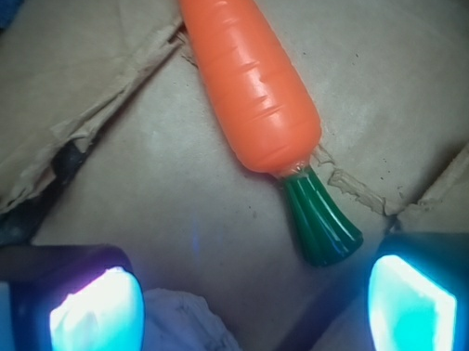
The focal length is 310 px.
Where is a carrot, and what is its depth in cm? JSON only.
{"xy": [247, 70], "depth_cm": 9.1}
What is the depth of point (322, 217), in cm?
9.2
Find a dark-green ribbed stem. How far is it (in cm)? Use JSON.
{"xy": [323, 219], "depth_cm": 9.2}
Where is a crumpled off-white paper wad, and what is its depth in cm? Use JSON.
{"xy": [192, 335], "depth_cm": 8.6}
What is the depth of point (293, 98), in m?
0.09
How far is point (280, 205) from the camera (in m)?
0.11
